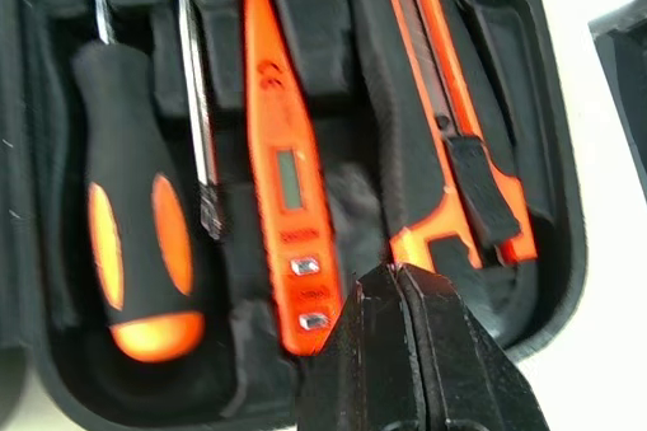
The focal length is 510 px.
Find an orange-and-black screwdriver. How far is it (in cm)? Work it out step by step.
Location: (143, 238)
Edge pixels: (87, 163), (166, 145)
Size in the image = √((166 - 87)² + (163 - 145)²) = 81 px
Actual size ≈ 2.0 cm
Distance = focal length · actual size / size in the image = 510 · 2.0 / 81 = 12.6 cm
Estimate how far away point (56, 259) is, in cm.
12.0
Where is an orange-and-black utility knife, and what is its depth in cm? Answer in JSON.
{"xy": [448, 196], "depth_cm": 12.5}
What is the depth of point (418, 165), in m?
0.126
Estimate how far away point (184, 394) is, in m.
0.119
